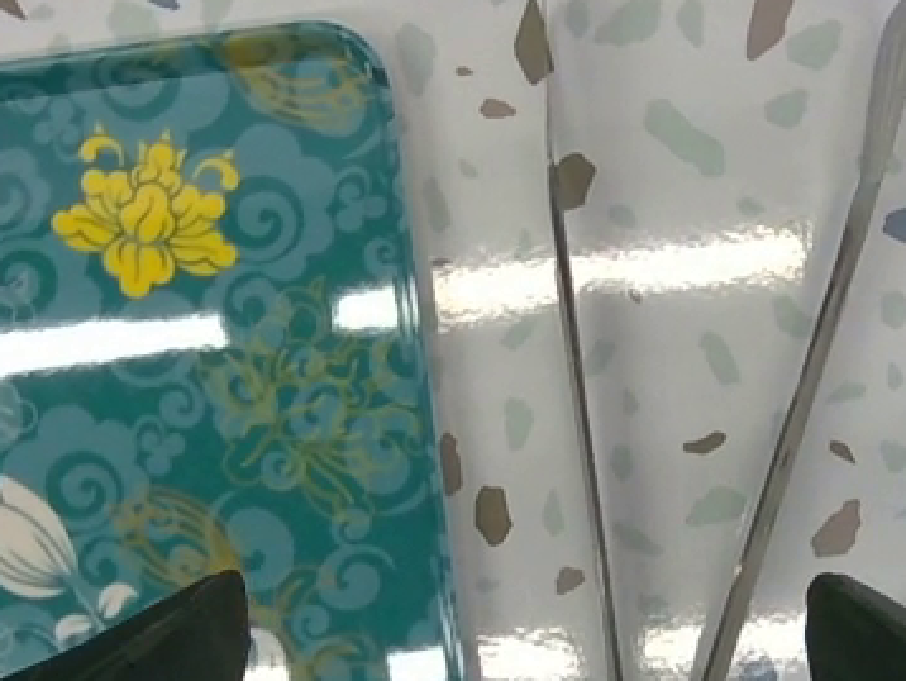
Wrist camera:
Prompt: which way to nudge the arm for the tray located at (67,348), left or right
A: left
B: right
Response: A

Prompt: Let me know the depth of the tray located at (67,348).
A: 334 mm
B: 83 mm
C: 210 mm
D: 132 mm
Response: A

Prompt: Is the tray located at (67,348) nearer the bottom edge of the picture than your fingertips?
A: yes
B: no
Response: B

